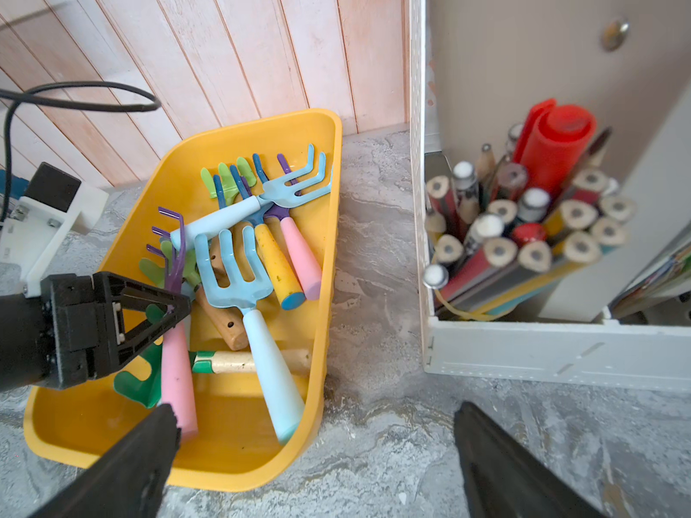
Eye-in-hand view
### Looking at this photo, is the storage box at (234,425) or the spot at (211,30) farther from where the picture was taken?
The spot at (211,30).

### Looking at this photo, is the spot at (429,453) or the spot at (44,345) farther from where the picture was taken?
The spot at (429,453).

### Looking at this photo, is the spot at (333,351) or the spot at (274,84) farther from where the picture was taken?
The spot at (274,84).

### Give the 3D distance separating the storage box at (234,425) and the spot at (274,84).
Approx. 39 centimetres.

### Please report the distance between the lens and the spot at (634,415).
Approx. 21 centimetres.

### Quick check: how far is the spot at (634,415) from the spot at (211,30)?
Approx. 53 centimetres.

